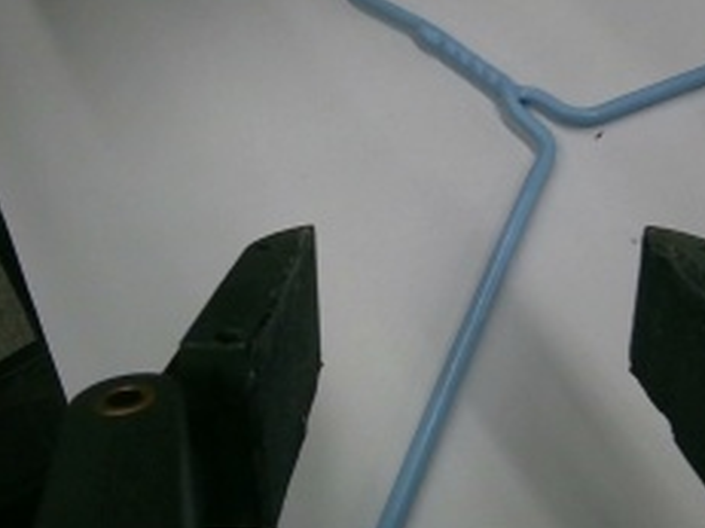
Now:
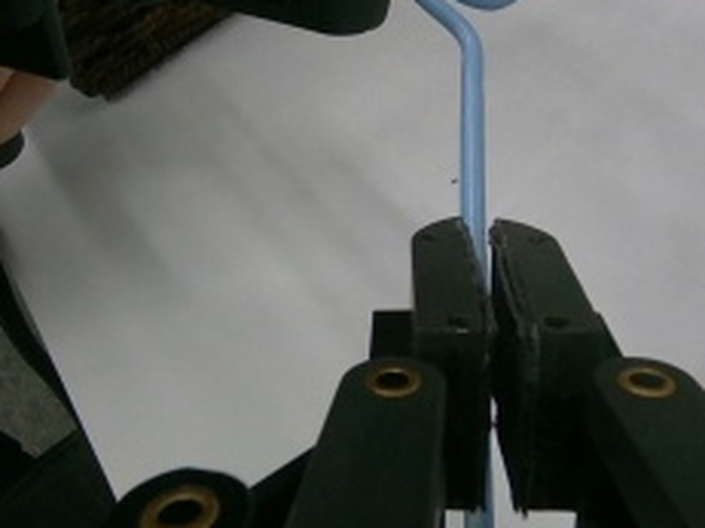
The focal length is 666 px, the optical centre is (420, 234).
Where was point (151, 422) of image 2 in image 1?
hidden
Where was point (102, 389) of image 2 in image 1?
[96, 337]
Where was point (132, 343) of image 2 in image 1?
[144, 281]
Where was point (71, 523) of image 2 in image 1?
[12, 468]
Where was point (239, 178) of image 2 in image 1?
[310, 84]
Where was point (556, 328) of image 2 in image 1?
on the gripper
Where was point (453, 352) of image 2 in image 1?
on the gripper
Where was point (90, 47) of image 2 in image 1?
out of view
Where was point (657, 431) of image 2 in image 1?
on the gripper
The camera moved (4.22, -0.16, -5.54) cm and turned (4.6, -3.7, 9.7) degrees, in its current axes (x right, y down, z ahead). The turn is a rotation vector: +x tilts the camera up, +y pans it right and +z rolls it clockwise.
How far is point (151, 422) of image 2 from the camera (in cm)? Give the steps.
Same point in image 1: hidden, so can't triangulate
Depth by eye ≈ 20.0 cm
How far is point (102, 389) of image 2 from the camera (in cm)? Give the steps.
Same point in image 1: (96, 337)
Lens distortion: small
With the camera's turn undone = (96, 337) rotated by (-4.6, 3.7, -9.7) degrees = (168, 438)
Parallax in x = 168 - 102 = 66 px
Pixels from centre = 168 - 420 = -252 px
Depth = (focal length * move right - pixels from centre * move ahead) / parallax = (666 * 4.22 - (-252) * (-5.54)) / 66 = (2810.52 - 1396.08) / 66 = 1414.44 / 66 = 21.4 cm
